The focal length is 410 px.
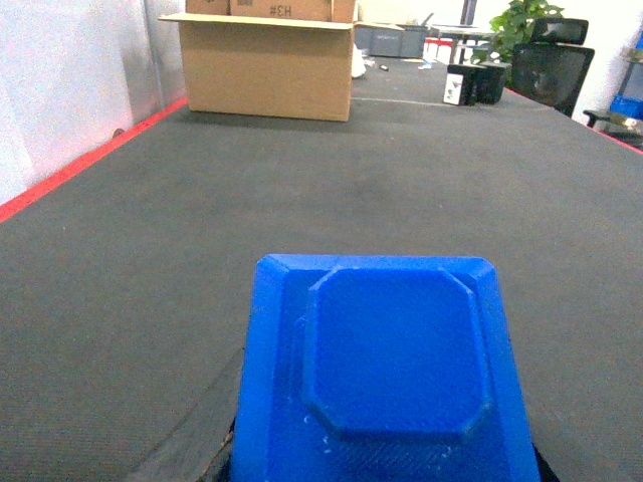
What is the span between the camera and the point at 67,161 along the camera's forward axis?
31.19 inches

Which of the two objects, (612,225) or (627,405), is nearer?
(627,405)

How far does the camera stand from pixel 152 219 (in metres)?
0.60

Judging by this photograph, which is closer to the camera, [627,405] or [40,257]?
[627,405]

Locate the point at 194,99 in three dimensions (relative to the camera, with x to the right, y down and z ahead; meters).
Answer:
(-0.385, -0.427, 1.140)

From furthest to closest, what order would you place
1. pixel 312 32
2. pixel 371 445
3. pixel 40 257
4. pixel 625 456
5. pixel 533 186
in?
pixel 312 32 > pixel 533 186 > pixel 40 257 > pixel 625 456 > pixel 371 445

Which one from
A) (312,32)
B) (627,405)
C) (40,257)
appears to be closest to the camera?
(627,405)

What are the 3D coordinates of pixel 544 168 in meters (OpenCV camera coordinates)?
(0.481, -0.188, 0.915)

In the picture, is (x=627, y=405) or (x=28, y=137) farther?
(x=28, y=137)

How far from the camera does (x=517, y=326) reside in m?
0.43

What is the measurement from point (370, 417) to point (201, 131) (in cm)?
105.2

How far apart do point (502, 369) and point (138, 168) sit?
0.83 meters

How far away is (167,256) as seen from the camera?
0.52m

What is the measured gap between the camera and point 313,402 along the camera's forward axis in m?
0.06

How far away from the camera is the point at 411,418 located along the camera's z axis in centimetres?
6.1

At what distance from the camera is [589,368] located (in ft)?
1.27

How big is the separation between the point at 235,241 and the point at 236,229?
3.5cm

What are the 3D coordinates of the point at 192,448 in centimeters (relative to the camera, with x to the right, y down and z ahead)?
(-2.1, 3.0, 6.1)

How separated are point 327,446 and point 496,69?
169.3 cm

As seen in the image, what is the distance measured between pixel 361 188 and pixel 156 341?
1.536 ft

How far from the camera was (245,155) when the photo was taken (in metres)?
0.87

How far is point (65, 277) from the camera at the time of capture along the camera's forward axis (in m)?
0.47
